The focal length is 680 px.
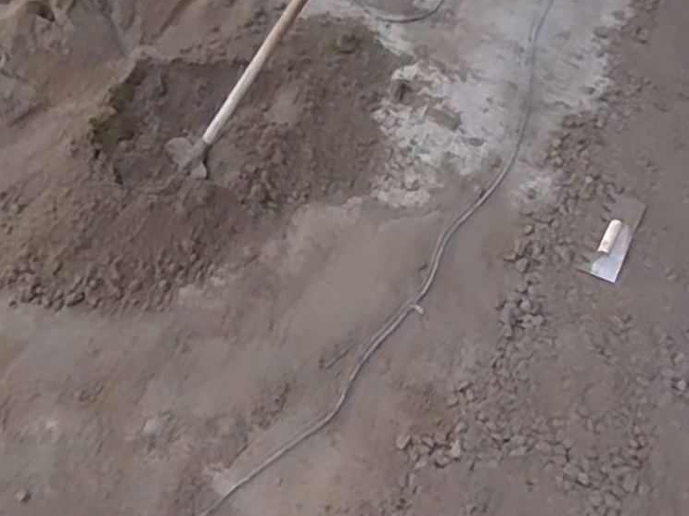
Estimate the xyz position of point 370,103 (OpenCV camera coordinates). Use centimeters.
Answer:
(8.3, -47.9, 214.9)

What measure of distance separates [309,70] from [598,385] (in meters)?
1.294

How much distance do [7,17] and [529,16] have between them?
1.670m

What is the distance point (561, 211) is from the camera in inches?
73.58

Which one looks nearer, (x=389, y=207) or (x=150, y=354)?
(x=150, y=354)

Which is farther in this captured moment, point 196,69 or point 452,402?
point 196,69

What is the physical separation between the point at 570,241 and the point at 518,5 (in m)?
1.002

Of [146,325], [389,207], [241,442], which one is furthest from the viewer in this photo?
[389,207]

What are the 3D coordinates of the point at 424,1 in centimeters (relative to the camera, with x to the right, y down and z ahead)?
(27.9, -88.8, 241.1)

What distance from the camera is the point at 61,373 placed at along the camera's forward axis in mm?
1712

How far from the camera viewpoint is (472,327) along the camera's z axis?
1708 millimetres

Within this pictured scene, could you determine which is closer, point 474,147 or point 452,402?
point 452,402

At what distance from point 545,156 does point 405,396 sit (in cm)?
86.1

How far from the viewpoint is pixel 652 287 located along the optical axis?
1705 mm

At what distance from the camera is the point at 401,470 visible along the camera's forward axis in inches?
59.54

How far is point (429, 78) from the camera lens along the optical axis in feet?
7.197

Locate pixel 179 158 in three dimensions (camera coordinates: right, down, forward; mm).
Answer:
(-466, -278, 1970)

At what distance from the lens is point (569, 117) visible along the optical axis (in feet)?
6.804

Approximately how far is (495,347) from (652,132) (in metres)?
0.857

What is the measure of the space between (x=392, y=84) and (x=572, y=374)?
1089 millimetres

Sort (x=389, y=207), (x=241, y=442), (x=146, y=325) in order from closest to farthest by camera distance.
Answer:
(x=241, y=442), (x=146, y=325), (x=389, y=207)

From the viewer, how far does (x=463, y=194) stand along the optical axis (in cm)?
195.7

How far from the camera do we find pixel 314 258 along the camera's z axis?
187.0 centimetres
